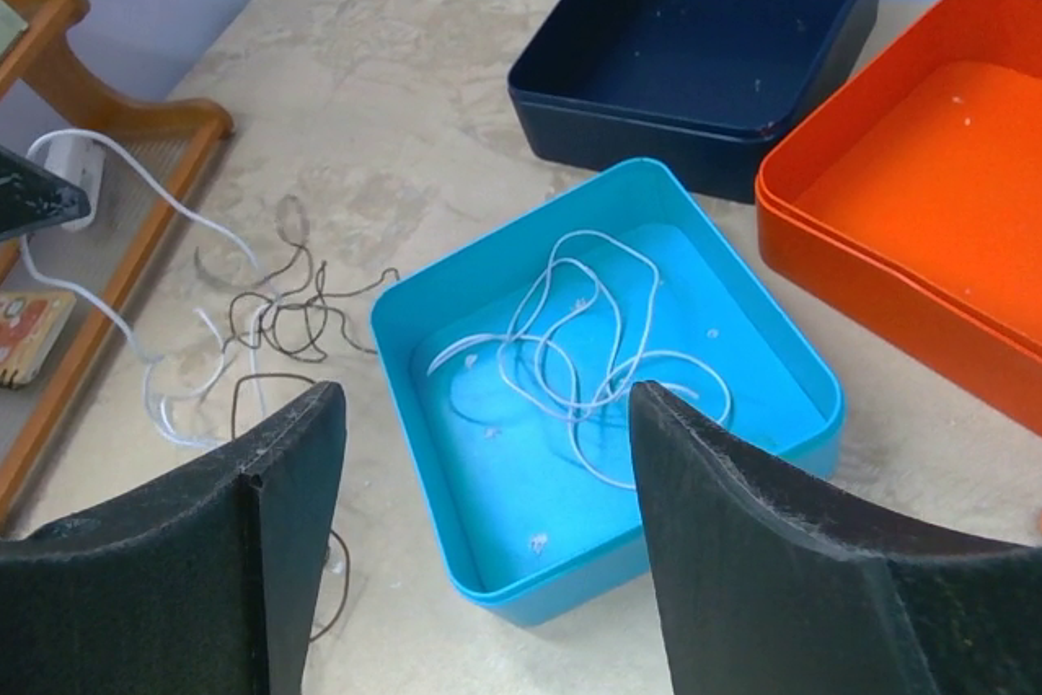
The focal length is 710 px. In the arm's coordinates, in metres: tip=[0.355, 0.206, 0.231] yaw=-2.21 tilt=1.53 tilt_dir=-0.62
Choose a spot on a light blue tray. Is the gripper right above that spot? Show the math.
Light blue tray: at (538, 527)
Going straight down, the gripper lands at: (659, 627)
Offset right in the picture: about -0.053 m
Offset up in the picture: about 0.051 m
Picture right, in the arm's axes = (cos(yaw), sin(yaw)) = (cos(-2.21), sin(-2.21)) = (-0.597, -0.803)
Picture up, in the arm's axes = (-sin(yaw), cos(yaw)) = (0.803, -0.597)
Move = offset right * picture right + offset up * picture up = -0.053 * (-0.597, -0.803) + 0.051 * (0.803, -0.597) = (0.073, 0.012) m
Goal = tip + move = (0.355, 0.206) + (0.073, 0.012) = (0.428, 0.218) m
Distance to move = sqrt(0.073^2 + 0.012^2) = 0.074 m
Lined up (within 0.02 m)? 0.074 >= 0.02, so no
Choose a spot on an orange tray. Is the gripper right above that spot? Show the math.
Orange tray: at (966, 185)
Going straight down, the gripper lands at: (659, 627)
Offset right in the picture: about 0.193 m
Offset up in the picture: about 0.203 m
Picture right, in the arm's axes = (cos(yaw), sin(yaw)) = (cos(-2.21), sin(-2.21)) = (-0.597, -0.803)
Picture up, in the arm's axes = (-sin(yaw), cos(yaw)) = (0.803, -0.597)
Move = offset right * picture right + offset up * picture up = 0.193 * (-0.597, -0.803) + 0.203 * (0.803, -0.597) = (0.048, -0.276) m
Goal = tip + move = (0.355, 0.206) + (0.048, -0.276) = (0.403, -0.070) m
Distance to move = sqrt(0.048^2 + (-0.276)^2) = 0.280 m
Lined up (within 0.02 m)? 0.280 >= 0.02, so no
